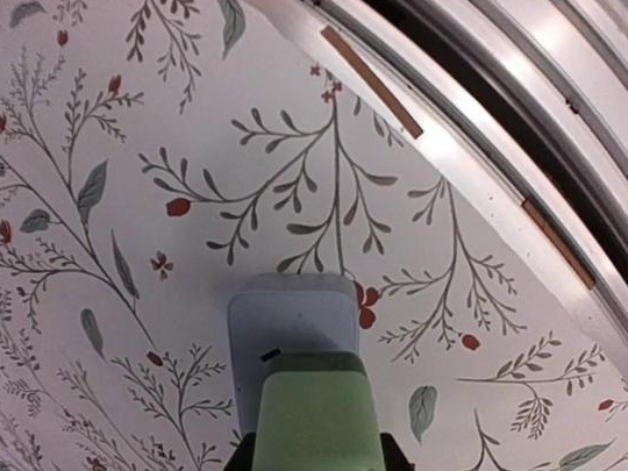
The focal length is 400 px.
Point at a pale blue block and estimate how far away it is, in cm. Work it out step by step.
Position in the image: (291, 311)
Opposite edges: (231, 356), (358, 342)
Apparent size = √((358 - 231)² + (356 - 342)²) = 128 px
Real size ≈ 4.3 cm
Distance from the camera = focal length × real size / apparent size = 400 × 4.3 / 128 = 13.4 cm
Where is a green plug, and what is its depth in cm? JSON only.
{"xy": [312, 435], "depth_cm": 7.2}
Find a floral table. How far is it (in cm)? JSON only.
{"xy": [88, 115], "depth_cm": 14.7}
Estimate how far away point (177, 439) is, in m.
0.17
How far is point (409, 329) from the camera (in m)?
0.15
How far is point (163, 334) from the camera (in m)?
0.16
